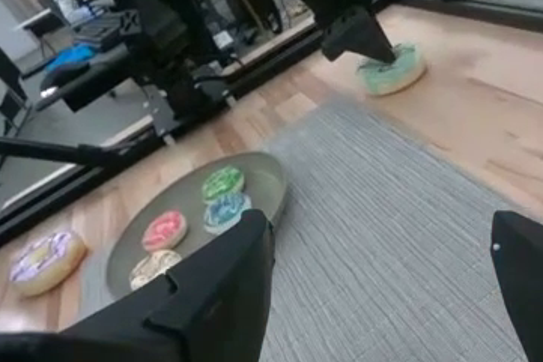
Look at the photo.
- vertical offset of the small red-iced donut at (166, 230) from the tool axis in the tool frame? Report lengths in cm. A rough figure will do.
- down: 20 cm
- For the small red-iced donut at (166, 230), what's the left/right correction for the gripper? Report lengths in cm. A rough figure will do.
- left: 18 cm
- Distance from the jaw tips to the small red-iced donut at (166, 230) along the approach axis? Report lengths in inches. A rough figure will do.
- 13 in
